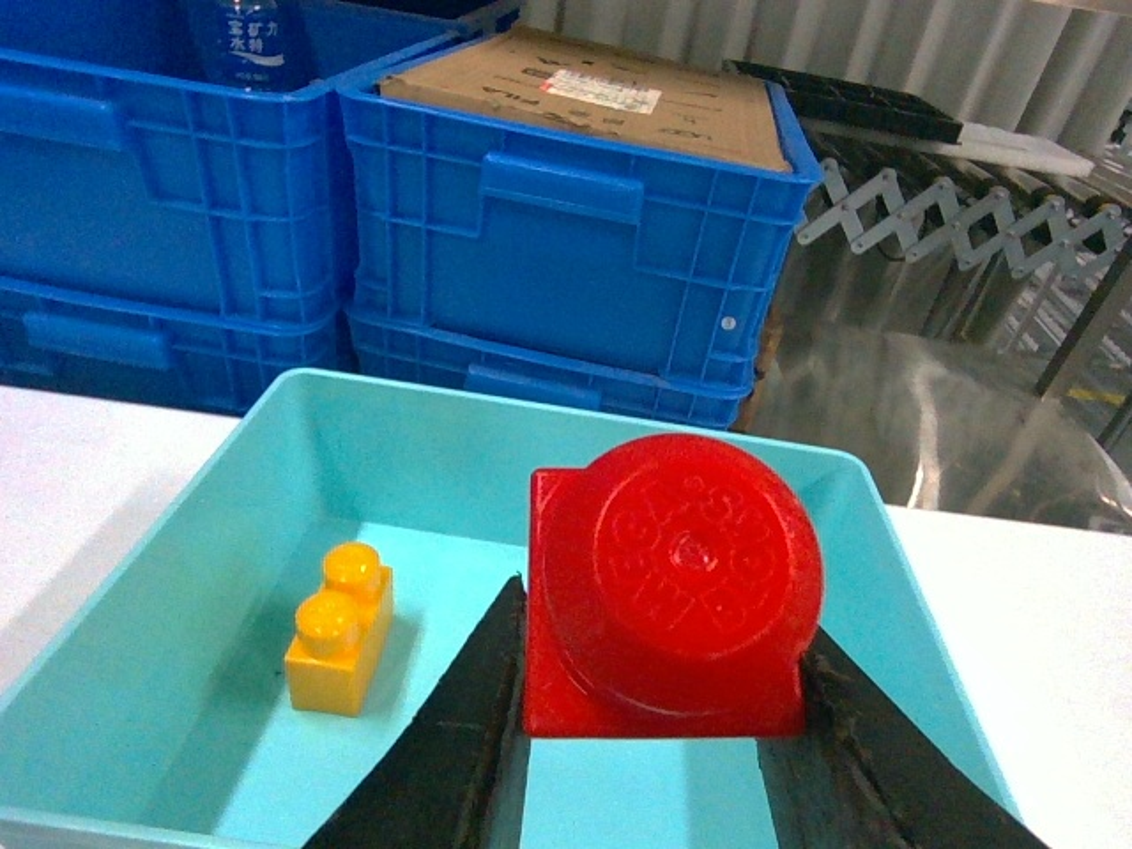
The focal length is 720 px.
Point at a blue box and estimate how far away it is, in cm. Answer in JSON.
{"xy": [619, 255], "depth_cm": 48.0}
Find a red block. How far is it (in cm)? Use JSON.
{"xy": [678, 558], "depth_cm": 7.1}
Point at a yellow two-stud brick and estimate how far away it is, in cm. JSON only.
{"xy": [344, 619], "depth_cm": 29.8}
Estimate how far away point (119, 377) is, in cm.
54.0
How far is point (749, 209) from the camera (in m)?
0.449
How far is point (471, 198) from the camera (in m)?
0.473
